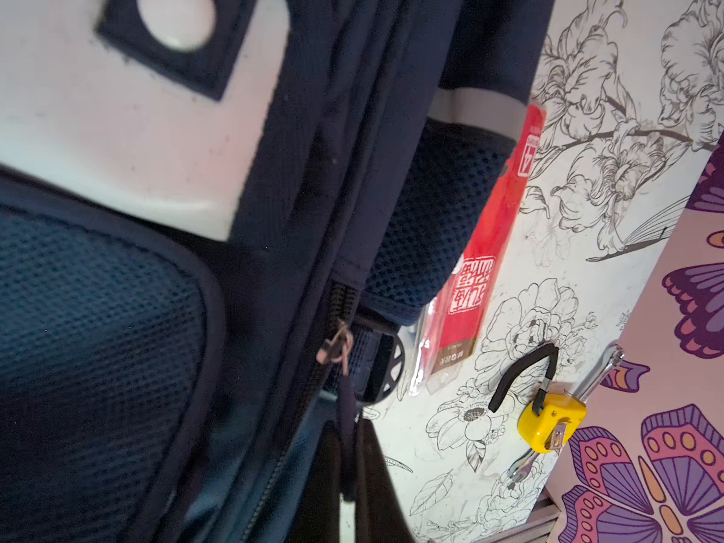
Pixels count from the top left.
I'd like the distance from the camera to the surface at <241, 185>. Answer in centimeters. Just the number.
6.1
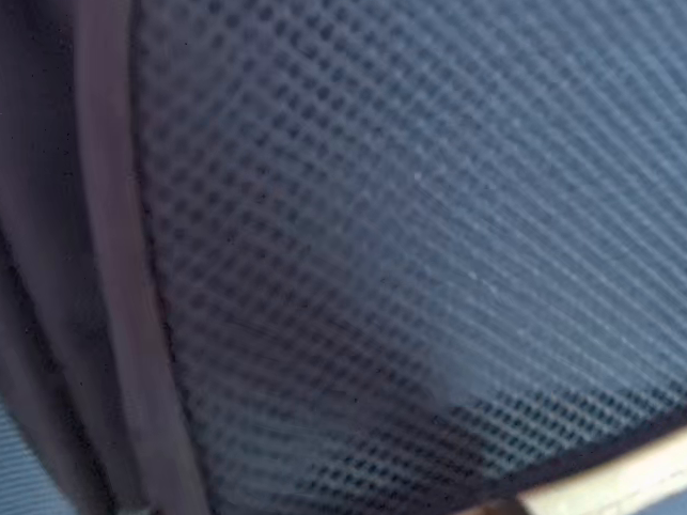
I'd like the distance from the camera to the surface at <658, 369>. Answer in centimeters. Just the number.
10.2
